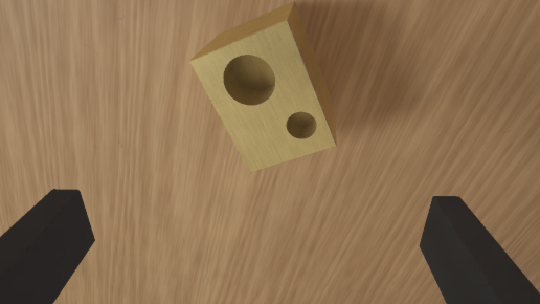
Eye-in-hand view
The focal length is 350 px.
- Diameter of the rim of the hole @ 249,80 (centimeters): 3
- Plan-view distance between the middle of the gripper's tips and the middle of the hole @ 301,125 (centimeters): 2
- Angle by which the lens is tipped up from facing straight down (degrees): 32
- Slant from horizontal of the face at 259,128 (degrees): 0
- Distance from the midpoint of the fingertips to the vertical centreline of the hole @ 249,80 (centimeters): 2
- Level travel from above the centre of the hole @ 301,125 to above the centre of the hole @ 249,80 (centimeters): 4
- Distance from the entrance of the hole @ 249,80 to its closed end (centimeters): 2
